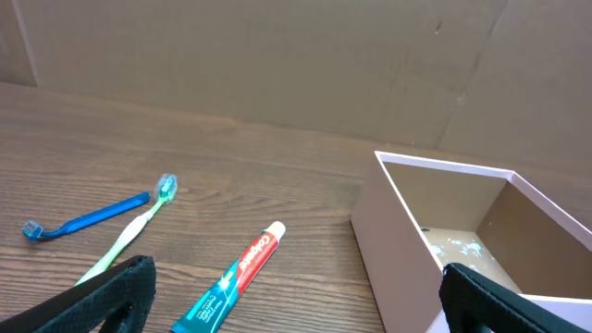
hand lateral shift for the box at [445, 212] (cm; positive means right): 19.4
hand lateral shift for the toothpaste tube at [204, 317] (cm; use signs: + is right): -7.3
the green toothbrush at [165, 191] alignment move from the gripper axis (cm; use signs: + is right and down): [-15.3, 10.5]
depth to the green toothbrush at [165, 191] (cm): 34.6
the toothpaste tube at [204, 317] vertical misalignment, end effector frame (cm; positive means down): 14.0
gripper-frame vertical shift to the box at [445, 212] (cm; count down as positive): 15.3
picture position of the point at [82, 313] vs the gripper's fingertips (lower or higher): lower
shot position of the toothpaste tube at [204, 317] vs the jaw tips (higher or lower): lower
